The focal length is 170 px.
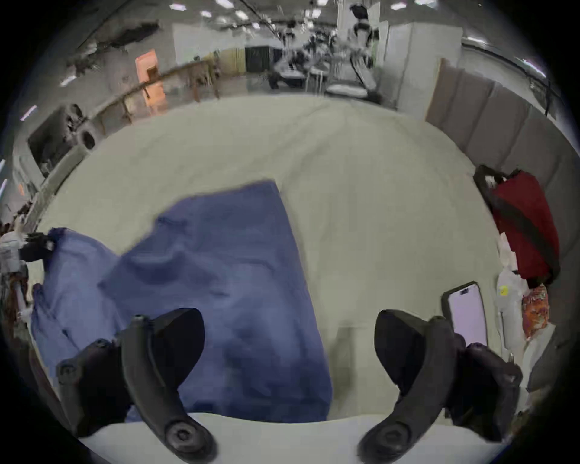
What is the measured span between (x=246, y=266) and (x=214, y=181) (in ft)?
0.456

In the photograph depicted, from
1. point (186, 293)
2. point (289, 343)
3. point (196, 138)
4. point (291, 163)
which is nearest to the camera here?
point (289, 343)

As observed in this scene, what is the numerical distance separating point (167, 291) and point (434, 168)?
49.6cm

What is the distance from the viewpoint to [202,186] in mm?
211

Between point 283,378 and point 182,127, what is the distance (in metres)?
0.584

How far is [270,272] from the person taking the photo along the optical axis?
5.56 inches

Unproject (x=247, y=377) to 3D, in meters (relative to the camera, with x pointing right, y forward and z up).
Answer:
(-0.033, 0.098, -0.112)

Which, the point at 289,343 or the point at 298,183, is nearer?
the point at 289,343

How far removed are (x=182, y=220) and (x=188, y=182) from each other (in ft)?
0.261

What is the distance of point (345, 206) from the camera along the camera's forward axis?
19.4 cm

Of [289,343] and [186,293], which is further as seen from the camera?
[186,293]

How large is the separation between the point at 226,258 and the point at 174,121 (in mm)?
601

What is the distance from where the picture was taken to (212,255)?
0.506 feet

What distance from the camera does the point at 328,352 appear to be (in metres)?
0.111

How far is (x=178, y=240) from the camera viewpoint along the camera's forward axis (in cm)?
16.1

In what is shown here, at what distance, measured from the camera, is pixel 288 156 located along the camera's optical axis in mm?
251

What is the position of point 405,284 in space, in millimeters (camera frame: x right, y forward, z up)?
(115, 141, -52)

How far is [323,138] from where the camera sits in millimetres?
295

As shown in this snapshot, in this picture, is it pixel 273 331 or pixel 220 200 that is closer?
pixel 273 331

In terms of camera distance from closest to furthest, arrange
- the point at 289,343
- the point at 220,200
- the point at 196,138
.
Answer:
the point at 289,343 → the point at 220,200 → the point at 196,138

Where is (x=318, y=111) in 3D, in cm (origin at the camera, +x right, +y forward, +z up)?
(8.3, 41.4, 35.2)

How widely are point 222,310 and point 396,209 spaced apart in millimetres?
227

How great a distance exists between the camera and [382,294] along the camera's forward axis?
5.35 inches
